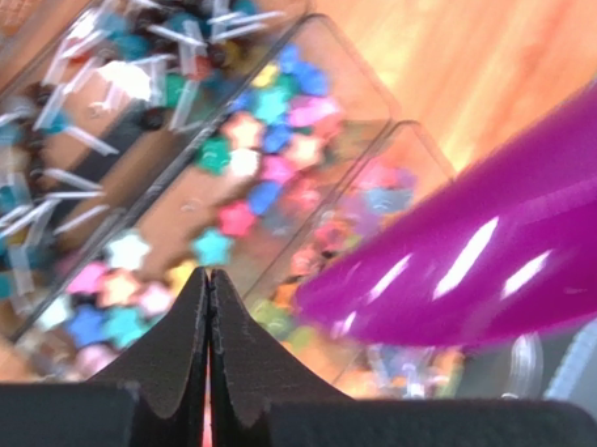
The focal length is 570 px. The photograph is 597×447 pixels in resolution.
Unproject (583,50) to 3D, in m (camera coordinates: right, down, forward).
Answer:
(0.227, -0.140, 0.488)

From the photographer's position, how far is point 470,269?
0.145 meters

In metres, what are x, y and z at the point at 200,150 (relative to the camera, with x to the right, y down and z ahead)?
(-0.058, -0.043, 0.328)

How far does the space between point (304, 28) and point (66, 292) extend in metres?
0.208

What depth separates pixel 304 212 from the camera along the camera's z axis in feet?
1.222

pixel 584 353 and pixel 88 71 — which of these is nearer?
pixel 88 71

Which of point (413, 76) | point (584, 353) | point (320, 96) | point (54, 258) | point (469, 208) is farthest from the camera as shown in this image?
point (584, 353)

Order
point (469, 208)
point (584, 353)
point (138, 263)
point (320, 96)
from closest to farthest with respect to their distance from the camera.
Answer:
point (469, 208)
point (138, 263)
point (320, 96)
point (584, 353)

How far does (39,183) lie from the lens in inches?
11.22

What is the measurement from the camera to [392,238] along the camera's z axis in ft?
0.434

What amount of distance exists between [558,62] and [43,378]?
17.47 inches

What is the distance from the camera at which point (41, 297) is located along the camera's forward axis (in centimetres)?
28.8

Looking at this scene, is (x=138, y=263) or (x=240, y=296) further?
(x=240, y=296)

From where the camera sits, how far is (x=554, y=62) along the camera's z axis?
475 millimetres

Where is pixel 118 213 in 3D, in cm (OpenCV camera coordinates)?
(-10.3, -0.6, 31.3)

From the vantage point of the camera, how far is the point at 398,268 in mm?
134

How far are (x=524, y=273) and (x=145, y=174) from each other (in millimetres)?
226

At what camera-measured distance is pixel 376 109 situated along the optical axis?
395 millimetres

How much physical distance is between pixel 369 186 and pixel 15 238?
0.737ft

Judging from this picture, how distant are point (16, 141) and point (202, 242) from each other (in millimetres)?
118

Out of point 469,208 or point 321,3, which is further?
point 321,3

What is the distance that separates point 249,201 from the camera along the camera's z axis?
34.4 cm
